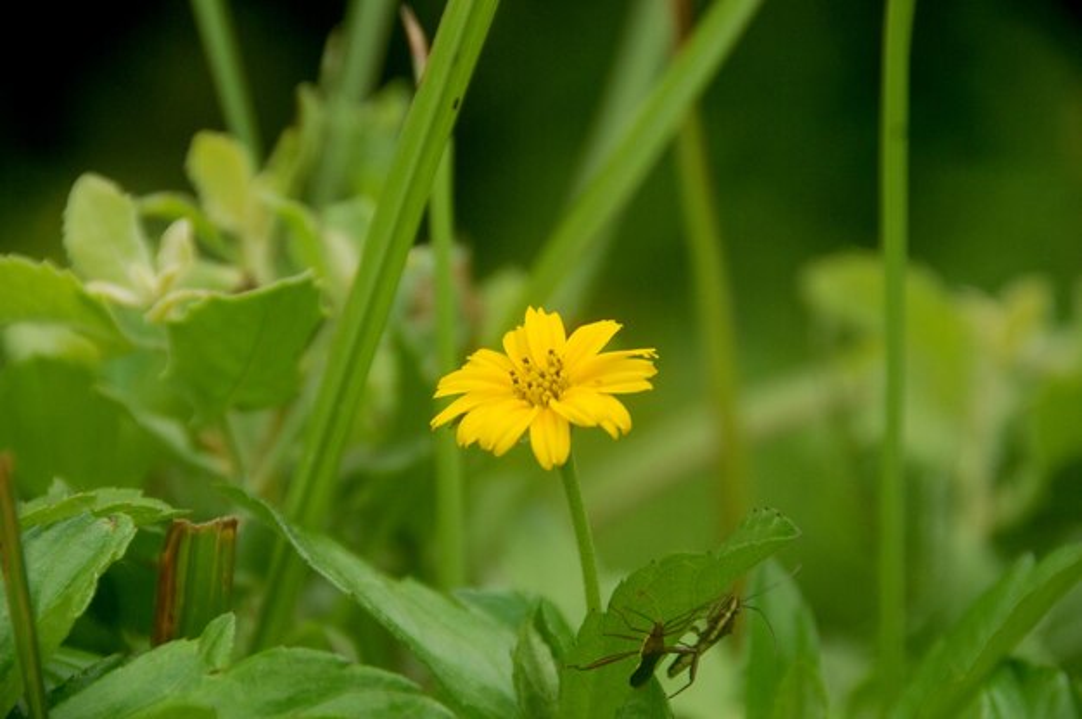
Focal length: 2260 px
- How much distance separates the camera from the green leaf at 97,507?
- 24.5cm
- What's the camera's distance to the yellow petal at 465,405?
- 24.9cm
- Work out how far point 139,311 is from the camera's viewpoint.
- 30.5cm
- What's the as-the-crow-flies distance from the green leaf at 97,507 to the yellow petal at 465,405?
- 4.1cm
